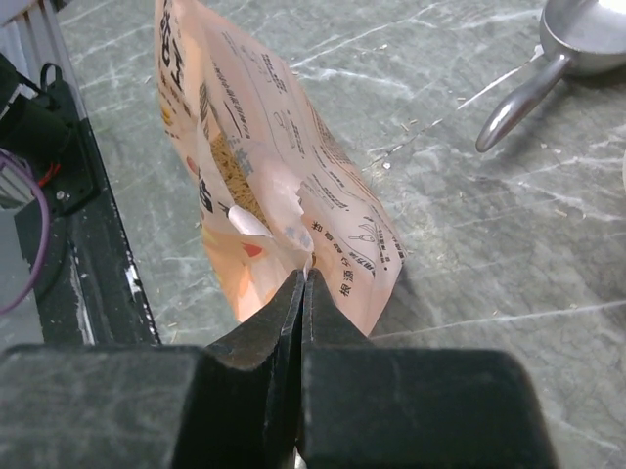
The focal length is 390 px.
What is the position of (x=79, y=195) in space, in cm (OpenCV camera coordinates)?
(-26.6, -4.0, 42.1)

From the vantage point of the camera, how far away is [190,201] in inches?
15.14

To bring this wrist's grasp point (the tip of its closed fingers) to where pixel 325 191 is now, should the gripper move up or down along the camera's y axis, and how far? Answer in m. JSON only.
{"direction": "up", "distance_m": 0.036}

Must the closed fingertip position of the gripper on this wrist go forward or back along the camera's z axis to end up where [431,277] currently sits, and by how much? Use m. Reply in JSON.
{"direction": "forward", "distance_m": 0.144}

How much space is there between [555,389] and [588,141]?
183mm

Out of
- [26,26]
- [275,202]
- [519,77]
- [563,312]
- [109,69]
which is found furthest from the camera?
[26,26]

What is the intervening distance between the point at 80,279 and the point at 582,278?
44.8 centimetres

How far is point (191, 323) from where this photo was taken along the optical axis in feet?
1.125

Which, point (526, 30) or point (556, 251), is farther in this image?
point (526, 30)

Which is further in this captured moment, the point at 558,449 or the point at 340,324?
the point at 558,449

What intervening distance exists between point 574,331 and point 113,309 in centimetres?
38.9

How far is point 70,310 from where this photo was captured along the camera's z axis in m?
0.383

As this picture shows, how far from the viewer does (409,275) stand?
0.299 metres

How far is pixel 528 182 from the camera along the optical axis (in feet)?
0.959

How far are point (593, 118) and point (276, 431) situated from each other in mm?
337

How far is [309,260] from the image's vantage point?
143 mm

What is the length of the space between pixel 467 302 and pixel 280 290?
8.03 inches

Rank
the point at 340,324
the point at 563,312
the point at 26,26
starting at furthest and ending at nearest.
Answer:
the point at 26,26
the point at 563,312
the point at 340,324

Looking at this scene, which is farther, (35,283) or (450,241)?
(35,283)

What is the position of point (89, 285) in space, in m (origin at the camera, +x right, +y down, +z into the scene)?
(-0.235, 0.054, 0.388)

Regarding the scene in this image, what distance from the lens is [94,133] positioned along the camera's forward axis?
1.508 feet

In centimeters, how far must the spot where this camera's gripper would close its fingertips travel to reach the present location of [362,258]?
3.2

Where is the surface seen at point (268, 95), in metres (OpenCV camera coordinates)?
(-0.022, -0.058, 0.163)

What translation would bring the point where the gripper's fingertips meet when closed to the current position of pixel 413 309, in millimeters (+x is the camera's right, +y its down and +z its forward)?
(75, 40, 141)

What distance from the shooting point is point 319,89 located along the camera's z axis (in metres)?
0.377

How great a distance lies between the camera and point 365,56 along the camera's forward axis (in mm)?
373

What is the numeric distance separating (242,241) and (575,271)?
0.237 metres
